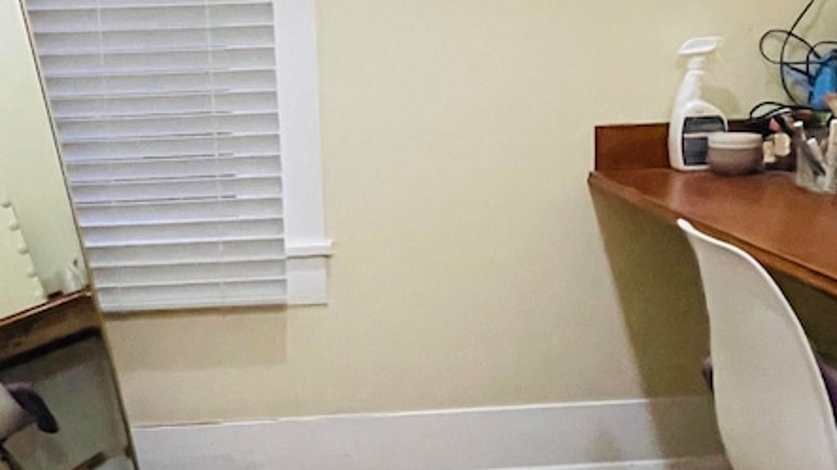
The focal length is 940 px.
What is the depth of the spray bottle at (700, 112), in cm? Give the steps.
Edges: (697, 38), (697, 170)
True span ≈ 30.2 cm
Span in the image = 170 - 38 = 132 px
Distance from the camera = focal length · true span / span in the image = 940 · 30.2 / 132 = 215.1 cm
